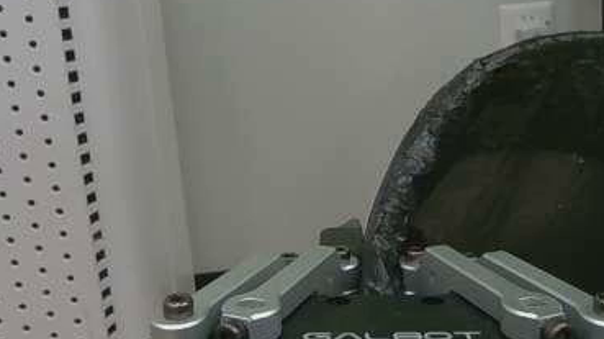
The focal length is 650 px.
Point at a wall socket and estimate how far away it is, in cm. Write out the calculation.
Pixel: (522, 20)
Edge pixels: (499, 26), (553, 21)
Span in pixels = √((553 − 499)² + (26 − 21)²) = 54 px
Real span ≈ 8.3 cm
Depth = focal length × real span / span in pixels = 650 × 8.3 / 54 = 99.9 cm
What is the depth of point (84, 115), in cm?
41.3
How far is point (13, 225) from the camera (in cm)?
41.4
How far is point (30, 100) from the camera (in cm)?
40.1
